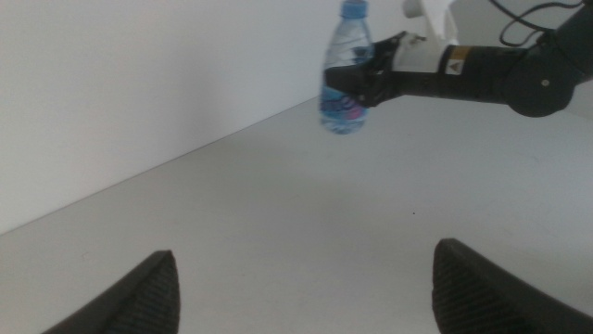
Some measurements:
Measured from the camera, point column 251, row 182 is 63.4 cm away.
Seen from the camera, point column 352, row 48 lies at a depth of 47.6 cm.
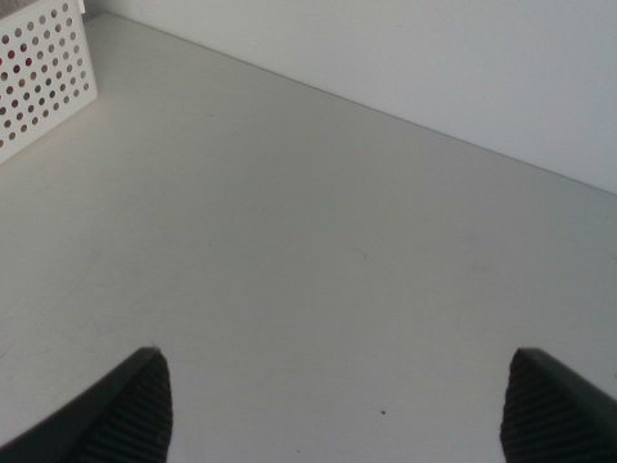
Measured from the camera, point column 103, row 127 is 68.7 cm away.
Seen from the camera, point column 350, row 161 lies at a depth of 64.5 cm.
